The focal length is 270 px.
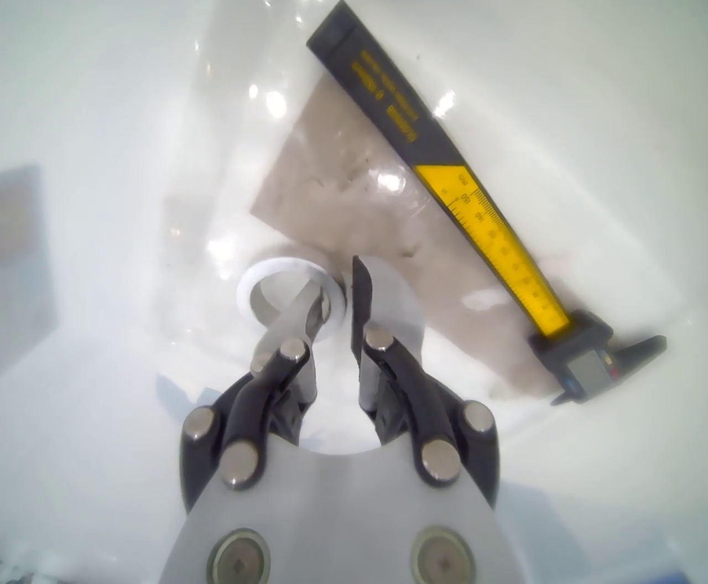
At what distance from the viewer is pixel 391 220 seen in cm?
11.1

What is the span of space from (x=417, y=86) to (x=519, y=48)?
3.5cm

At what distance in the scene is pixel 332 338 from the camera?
5.89 inches

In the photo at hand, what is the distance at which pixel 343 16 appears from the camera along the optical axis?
0.07m

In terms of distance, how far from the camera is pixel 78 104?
0.09 m

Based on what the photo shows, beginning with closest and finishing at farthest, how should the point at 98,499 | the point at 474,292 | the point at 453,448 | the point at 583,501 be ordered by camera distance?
the point at 453,448 → the point at 474,292 → the point at 583,501 → the point at 98,499

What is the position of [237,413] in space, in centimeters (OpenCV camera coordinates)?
(-2.9, 3.4, 6.8)

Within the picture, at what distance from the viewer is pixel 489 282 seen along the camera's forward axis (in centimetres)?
12.6

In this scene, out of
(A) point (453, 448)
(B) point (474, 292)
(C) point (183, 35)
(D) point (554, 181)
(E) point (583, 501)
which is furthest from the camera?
(E) point (583, 501)

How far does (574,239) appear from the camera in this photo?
116 mm

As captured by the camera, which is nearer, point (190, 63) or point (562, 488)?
point (190, 63)

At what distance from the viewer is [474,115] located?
92 millimetres

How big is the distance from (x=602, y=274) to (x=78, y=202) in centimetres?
24.8

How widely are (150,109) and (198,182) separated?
0.096ft

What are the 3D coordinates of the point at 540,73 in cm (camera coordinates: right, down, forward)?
(6.6, -7.2, 8.5)

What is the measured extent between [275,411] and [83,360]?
7.30 inches

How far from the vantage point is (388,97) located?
82 mm

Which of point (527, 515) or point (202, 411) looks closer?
point (202, 411)

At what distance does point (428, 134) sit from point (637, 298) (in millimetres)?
147

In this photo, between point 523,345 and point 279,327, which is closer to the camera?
point 279,327

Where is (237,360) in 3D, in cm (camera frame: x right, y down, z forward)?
(-6.8, 4.8, 16.2)

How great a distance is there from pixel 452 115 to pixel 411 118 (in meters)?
0.02

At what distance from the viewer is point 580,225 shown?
11.2 centimetres
